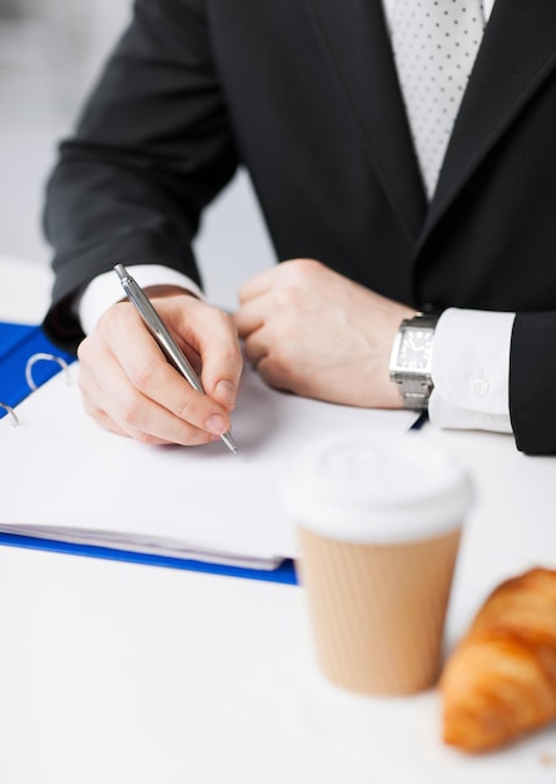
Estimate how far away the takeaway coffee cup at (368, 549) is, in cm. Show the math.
Edge pixels: (380, 434), (380, 696)
Real size ~ 14.7 cm
Size in the image = 696 - 434 = 262 px
Focal length ~ 1690 px
Distance = focal length * real size / size in the image = 1690 * 14.7 / 262 = 94.8 cm
